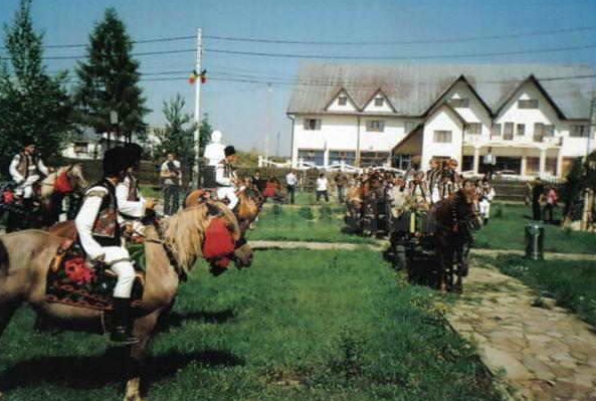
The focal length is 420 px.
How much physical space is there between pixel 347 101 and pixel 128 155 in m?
43.7

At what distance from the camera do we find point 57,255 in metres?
4.02

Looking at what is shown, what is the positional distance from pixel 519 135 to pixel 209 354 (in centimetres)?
4939

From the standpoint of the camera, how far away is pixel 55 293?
155 inches

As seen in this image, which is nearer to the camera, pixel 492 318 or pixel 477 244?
pixel 492 318

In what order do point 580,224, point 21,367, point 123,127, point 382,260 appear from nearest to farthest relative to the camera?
point 21,367, point 382,260, point 580,224, point 123,127

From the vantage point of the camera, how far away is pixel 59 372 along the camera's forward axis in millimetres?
4678

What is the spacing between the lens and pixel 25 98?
12108 mm

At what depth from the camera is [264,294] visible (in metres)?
7.66

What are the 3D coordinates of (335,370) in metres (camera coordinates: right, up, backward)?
(0.43, -1.96, -4.90)

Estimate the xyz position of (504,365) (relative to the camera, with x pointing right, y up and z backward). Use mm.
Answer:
(2574, -2059, -5307)

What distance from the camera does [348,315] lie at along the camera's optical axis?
22.0 feet

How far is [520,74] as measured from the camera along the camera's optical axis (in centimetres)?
4983

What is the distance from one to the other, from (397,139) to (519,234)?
2978 centimetres

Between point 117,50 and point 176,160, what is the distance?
2399cm

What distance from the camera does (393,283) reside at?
8.70 meters

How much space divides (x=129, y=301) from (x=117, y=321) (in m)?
0.24

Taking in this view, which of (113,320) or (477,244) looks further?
(477,244)

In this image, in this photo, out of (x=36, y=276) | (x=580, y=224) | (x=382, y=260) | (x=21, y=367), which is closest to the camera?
(x=36, y=276)

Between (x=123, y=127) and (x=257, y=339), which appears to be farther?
(x=123, y=127)

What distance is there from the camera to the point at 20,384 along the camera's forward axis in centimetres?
436

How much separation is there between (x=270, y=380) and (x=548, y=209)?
25473mm

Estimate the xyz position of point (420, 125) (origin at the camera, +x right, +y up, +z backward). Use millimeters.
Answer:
(12564, 7727, -43239)
